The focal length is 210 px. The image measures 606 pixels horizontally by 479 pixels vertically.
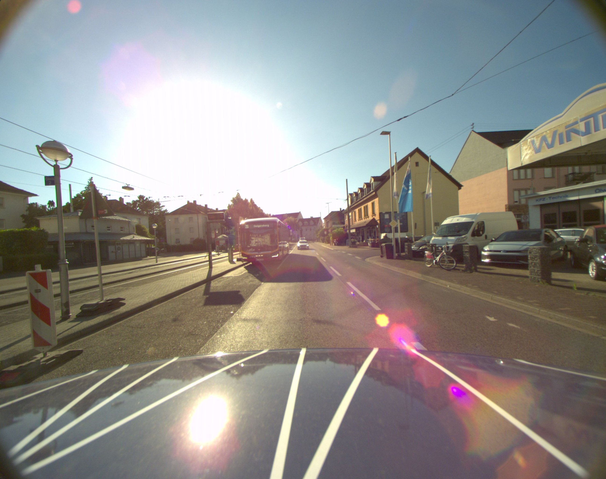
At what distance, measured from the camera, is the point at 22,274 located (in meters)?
16.5

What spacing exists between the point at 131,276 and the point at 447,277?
51.1ft

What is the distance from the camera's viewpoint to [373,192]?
96.3ft

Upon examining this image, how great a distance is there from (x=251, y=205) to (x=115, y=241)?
37.2 metres

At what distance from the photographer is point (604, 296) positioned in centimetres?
502

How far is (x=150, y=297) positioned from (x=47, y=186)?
3629 millimetres

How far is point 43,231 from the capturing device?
1972cm

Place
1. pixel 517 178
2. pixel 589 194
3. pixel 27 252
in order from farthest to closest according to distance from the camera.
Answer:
pixel 517 178, pixel 27 252, pixel 589 194

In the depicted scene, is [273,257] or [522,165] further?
[273,257]

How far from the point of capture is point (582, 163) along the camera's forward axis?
292 inches

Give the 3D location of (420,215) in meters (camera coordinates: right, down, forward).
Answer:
(15.72, -3.60, 28.89)

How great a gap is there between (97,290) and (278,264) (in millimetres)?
10627

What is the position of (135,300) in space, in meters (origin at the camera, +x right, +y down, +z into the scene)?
(-5.03, 1.75, 6.34)

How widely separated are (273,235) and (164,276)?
6700mm

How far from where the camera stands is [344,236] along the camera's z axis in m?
42.6

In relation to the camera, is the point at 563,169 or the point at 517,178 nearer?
the point at 563,169

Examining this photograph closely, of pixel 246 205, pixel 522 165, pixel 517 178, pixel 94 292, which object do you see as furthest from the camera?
pixel 246 205

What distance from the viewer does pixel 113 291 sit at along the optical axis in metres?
8.59

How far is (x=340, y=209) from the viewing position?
7974 centimetres

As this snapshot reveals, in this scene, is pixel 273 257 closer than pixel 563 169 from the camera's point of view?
No

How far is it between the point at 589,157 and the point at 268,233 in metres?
13.8

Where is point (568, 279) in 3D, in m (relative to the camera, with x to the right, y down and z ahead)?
(8.11, 1.16, 6.53)

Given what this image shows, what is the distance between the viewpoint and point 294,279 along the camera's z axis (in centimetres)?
916
